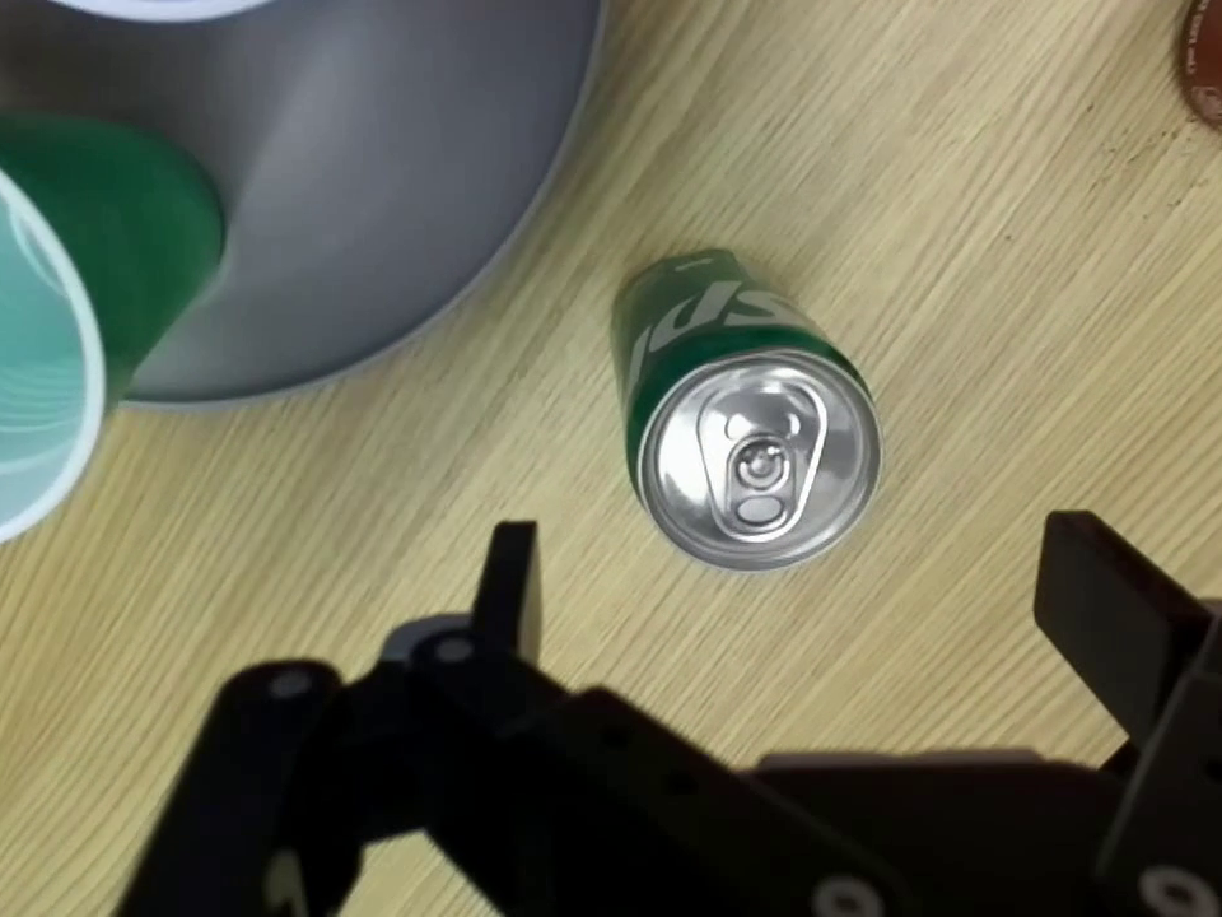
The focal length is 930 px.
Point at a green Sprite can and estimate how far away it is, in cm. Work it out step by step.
Pixel: (751, 422)
Edges: (627, 423), (868, 394)
Size in pixels = √((868 − 627)² + (423 − 394)²) = 243 px
Real size ≈ 5.2 cm
Depth = focal length × real size / size in pixels = 930 × 5.2 / 243 = 19.9 cm
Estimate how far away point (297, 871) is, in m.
0.090
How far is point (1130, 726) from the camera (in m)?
0.134
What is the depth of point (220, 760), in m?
0.096
